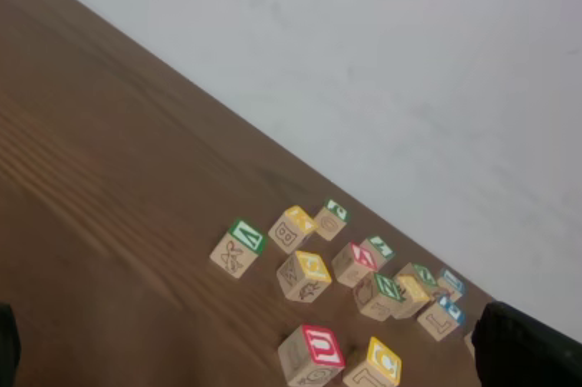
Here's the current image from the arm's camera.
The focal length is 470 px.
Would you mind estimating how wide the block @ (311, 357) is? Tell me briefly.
0.041 m or so.
